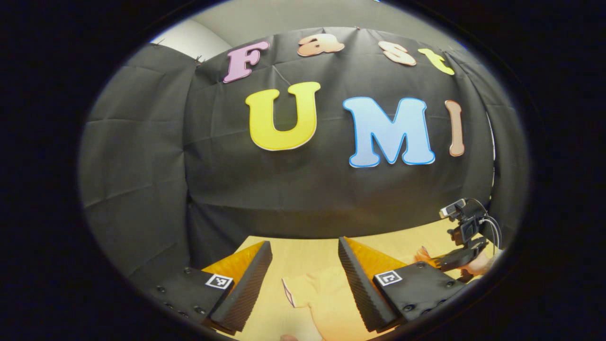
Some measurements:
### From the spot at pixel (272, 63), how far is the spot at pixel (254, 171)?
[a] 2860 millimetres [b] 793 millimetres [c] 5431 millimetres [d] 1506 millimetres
[b] 793 millimetres

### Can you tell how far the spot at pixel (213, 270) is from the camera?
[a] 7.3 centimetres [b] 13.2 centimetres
[a] 7.3 centimetres

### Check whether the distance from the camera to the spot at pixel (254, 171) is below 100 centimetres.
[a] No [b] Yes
[b] Yes

